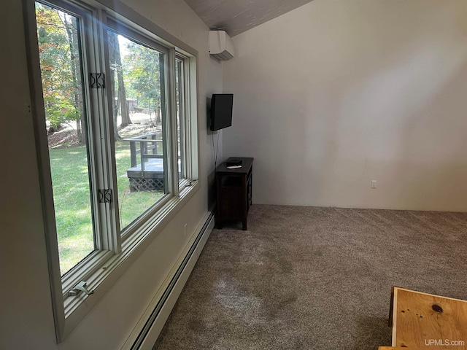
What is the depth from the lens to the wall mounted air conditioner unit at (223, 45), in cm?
371.7
